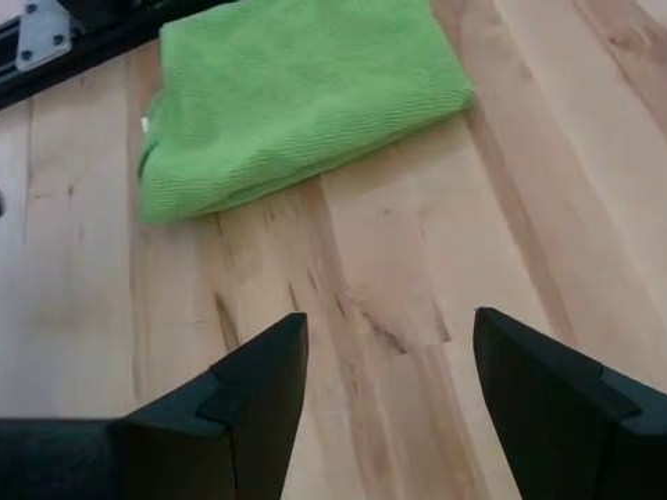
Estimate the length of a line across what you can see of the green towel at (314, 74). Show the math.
Physical size ≈ 18.6 cm
Edge pixels: (148, 134), (440, 30)
Size in the image = √((440 - 148)² + (134 - 30)²) = 310 px
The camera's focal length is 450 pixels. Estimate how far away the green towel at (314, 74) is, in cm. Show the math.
Distance = focal length · physical size / size in the image = 450 · 18.6 / 310 = 27.0 cm
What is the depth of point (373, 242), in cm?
24.4
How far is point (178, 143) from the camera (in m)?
0.27
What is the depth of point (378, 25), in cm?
27.7
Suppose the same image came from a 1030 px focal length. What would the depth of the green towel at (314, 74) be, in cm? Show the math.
Distance = focal length · physical size / size in the image = 1030 · 18.6 / 310 = 61.8 cm
